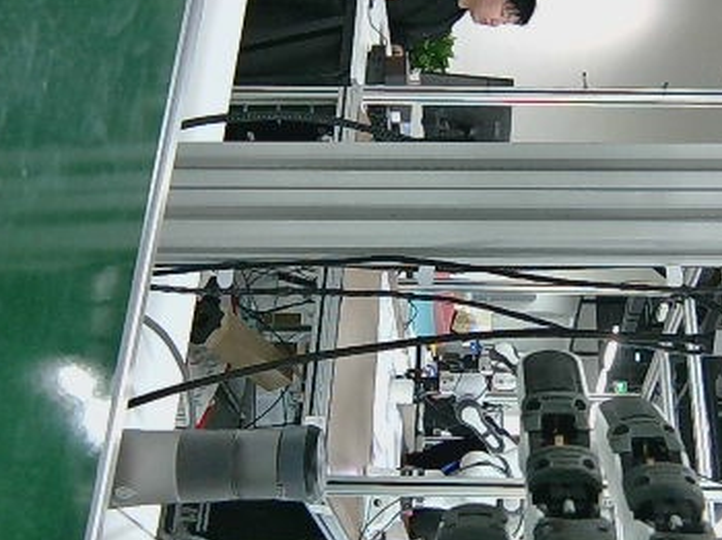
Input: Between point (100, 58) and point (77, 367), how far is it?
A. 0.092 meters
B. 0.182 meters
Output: A.
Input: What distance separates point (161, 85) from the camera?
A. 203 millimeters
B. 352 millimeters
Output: B.
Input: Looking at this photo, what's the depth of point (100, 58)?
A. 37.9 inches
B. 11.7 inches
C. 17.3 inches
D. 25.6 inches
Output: B.
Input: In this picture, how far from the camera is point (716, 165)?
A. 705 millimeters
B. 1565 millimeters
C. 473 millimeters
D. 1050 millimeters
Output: C.
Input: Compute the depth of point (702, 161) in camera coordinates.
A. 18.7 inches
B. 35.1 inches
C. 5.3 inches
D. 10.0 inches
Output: A.
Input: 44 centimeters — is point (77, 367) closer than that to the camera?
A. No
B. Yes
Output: B.
